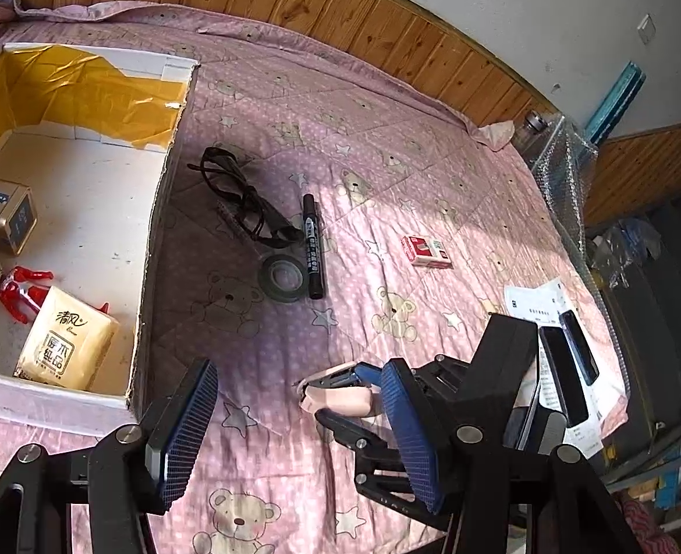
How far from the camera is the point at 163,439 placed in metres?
0.076

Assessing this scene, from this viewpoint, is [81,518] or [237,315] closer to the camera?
[81,518]

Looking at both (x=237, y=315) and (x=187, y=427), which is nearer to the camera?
(x=187, y=427)

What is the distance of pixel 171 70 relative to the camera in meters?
0.263

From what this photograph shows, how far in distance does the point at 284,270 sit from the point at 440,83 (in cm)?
57.3

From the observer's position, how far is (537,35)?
1.795ft

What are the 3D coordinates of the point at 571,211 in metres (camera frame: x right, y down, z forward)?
(0.648, -0.175, 0.829)

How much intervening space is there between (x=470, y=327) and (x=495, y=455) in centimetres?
41.8

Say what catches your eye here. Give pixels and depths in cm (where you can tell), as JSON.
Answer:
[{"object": "cardboard box", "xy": [156, 226]}, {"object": "pink stapler", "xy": [340, 392]}, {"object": "pink quilt", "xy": [415, 156], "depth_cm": 61.0}]

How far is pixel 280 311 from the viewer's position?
33.4 cm

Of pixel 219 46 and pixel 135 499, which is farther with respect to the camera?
pixel 219 46

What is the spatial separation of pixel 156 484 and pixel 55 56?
0.381m

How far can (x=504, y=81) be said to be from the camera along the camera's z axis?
64.4 centimetres

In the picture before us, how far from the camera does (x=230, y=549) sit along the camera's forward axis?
7.58 inches

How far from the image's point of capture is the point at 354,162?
0.523 m

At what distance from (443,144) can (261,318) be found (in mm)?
564

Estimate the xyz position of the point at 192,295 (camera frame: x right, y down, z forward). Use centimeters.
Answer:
(-12.9, 1.6, 29.4)

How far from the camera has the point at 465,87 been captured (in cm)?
66.2
